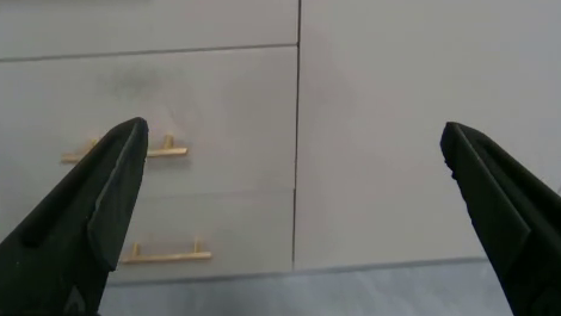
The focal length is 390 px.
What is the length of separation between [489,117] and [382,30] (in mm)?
210

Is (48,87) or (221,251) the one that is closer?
(48,87)

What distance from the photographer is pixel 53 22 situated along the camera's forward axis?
1.155ft

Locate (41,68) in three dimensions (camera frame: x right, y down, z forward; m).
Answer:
(-0.244, -0.091, 0.383)

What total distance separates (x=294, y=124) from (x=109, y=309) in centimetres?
55.3

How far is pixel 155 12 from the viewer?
35.7 centimetres

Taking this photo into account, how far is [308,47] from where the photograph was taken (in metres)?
0.40

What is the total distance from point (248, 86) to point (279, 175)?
0.16 meters

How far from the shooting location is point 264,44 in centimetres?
39.3

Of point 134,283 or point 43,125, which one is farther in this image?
point 134,283

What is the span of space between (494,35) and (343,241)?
15.72 inches

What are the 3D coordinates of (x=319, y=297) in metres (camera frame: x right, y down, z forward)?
(0.073, 0.266, 0.757)

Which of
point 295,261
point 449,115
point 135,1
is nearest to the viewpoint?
point 135,1

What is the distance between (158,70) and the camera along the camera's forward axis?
0.40m

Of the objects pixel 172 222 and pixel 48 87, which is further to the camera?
pixel 172 222

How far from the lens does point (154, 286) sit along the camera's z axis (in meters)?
0.78

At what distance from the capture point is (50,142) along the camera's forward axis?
450 millimetres

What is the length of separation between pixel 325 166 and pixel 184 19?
0.27 meters

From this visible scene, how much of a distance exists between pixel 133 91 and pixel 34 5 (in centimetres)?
11.9

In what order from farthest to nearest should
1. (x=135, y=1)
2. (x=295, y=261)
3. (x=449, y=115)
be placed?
(x=295, y=261) → (x=449, y=115) → (x=135, y=1)

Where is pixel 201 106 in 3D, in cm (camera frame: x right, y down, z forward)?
(-9.1, -5.9, 43.8)

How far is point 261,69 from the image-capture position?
41.3cm

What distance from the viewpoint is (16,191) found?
50.3cm
